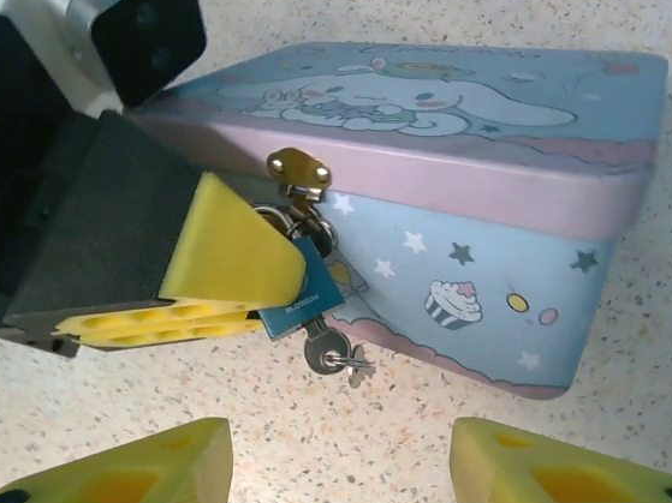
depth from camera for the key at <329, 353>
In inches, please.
About 5.4 inches.
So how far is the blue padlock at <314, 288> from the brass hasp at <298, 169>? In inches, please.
About 1.4 inches.
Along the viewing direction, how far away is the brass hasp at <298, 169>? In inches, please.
About 5.6 inches.
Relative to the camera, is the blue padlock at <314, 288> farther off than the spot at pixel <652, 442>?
No.
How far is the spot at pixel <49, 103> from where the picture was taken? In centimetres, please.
About 12.8 centimetres.
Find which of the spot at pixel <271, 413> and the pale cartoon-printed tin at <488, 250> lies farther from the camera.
The spot at pixel <271, 413>.
